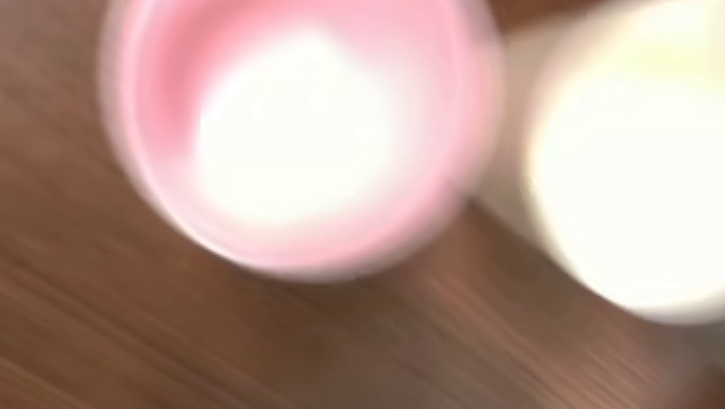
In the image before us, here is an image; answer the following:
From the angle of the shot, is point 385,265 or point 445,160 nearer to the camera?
point 445,160

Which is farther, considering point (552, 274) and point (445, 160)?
point (552, 274)

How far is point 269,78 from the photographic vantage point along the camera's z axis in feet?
0.78

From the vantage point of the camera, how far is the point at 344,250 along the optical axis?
0.17 meters

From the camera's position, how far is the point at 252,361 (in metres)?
0.26

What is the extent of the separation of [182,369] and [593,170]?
0.14 m

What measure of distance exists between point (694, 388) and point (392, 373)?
121 mm

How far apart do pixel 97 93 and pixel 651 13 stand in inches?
5.86

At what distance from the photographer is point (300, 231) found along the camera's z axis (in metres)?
0.17

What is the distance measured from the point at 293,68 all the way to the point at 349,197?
0.274 ft

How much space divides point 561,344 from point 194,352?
0.431 feet

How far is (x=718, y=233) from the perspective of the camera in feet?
0.66

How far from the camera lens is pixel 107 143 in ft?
0.76

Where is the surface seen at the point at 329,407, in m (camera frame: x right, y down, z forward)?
(-0.012, 0.070, 0.267)

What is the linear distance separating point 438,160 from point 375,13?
0.04 metres

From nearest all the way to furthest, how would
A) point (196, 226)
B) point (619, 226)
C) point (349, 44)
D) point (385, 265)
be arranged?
point (196, 226), point (619, 226), point (349, 44), point (385, 265)

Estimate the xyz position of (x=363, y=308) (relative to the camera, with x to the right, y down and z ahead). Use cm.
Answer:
(0.0, 3.5, 26.5)

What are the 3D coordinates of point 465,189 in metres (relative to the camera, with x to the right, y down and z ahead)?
(0.033, -0.005, 0.267)

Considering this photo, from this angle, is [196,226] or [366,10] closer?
[196,226]

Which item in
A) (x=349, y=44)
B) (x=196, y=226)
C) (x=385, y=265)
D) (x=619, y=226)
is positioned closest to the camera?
(x=196, y=226)

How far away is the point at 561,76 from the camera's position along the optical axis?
17.8cm

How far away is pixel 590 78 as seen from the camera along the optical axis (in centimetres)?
17.9

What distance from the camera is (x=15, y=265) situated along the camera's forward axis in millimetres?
230
